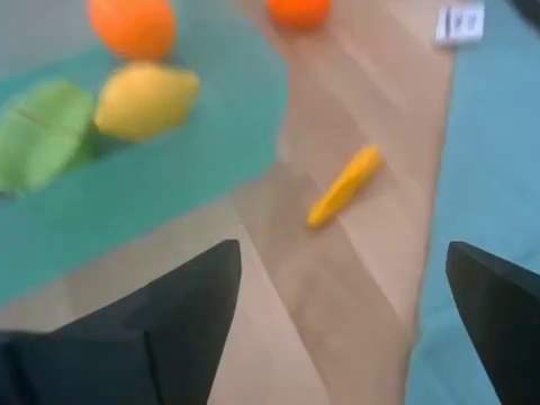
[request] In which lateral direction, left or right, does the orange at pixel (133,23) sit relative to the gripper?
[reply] left
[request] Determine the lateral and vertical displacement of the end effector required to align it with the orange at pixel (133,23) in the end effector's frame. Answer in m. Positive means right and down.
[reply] (-0.127, -0.080)
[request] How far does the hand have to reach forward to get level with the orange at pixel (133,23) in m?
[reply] 0.162
